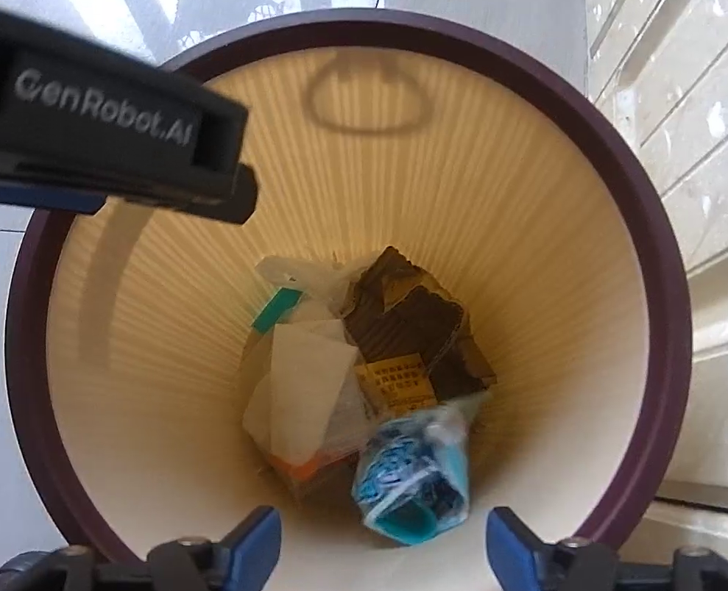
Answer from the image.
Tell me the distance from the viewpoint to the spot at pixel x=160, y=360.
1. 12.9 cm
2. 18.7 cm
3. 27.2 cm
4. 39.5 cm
3
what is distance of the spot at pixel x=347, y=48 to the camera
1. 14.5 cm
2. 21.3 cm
2
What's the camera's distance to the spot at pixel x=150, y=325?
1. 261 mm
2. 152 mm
1
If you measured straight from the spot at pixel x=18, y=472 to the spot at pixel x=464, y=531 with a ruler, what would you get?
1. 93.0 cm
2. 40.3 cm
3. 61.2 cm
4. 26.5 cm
2
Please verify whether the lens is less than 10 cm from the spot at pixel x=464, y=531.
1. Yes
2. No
2
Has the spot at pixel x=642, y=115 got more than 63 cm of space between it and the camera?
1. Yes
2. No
2
